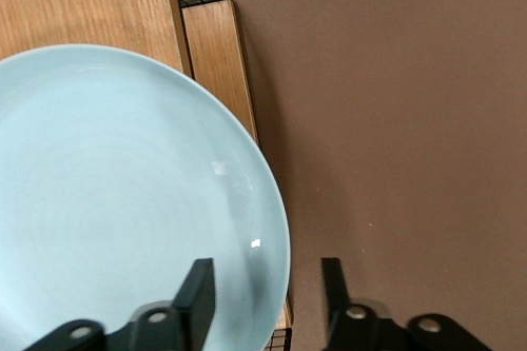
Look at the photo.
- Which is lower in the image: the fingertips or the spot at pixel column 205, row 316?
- the spot at pixel column 205, row 316
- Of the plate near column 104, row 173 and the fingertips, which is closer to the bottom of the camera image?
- the fingertips
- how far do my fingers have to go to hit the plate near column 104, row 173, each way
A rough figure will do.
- left 3 inches; up 1 inch; forward 2 inches
